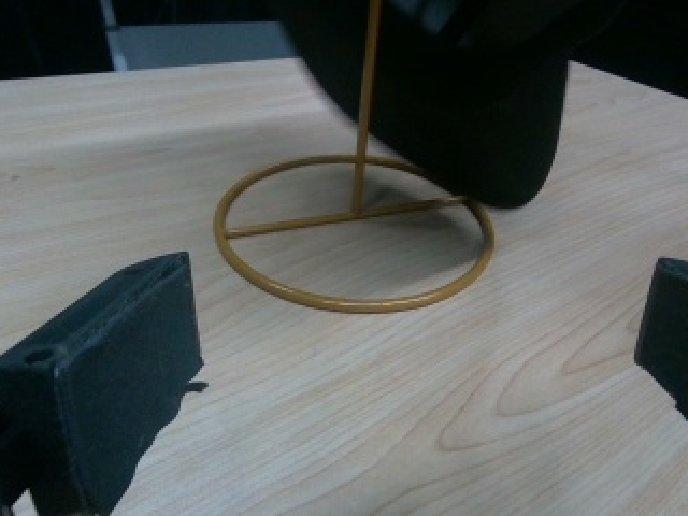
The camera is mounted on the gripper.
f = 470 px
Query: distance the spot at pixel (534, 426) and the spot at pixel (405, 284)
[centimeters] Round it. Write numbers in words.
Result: Nine centimetres
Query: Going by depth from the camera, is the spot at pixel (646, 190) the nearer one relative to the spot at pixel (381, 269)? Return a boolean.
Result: False
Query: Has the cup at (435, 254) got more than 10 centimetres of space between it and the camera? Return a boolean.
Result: Cup not visible
